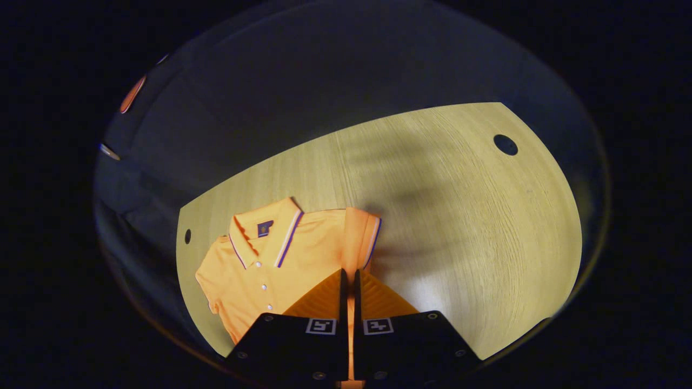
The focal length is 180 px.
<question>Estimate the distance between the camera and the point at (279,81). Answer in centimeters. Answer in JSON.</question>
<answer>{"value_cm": 16.7}</answer>
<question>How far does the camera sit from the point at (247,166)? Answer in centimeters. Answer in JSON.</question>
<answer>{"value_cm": 35.0}</answer>
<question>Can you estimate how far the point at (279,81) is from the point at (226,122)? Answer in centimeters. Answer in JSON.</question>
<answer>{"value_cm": 11.9}</answer>
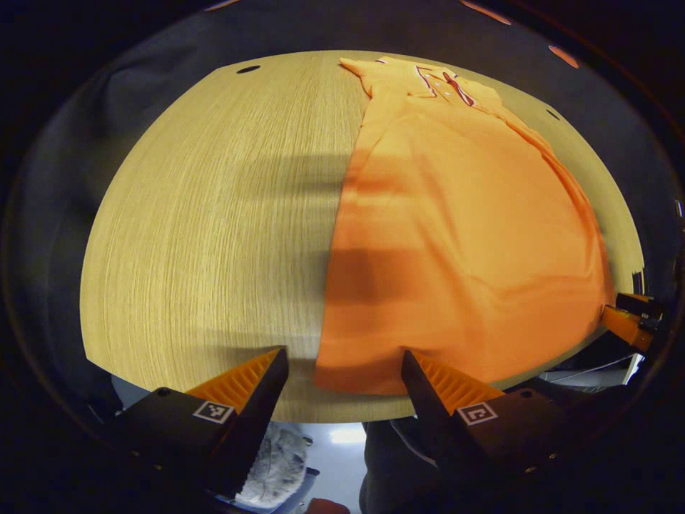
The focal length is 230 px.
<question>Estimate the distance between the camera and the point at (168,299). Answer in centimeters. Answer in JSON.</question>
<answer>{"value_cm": 14.5}</answer>
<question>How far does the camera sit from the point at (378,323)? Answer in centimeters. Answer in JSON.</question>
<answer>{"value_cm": 14.4}</answer>
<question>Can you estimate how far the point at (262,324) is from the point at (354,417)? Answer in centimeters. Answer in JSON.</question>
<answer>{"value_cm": 10.2}</answer>
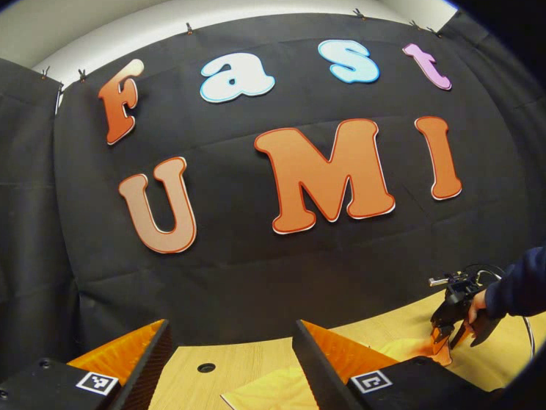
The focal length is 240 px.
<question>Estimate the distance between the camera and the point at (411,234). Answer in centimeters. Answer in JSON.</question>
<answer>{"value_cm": 68.2}</answer>
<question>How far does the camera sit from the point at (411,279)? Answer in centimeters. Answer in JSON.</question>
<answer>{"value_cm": 68.0}</answer>
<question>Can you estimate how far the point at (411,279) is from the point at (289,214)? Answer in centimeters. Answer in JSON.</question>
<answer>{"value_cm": 51.1}</answer>
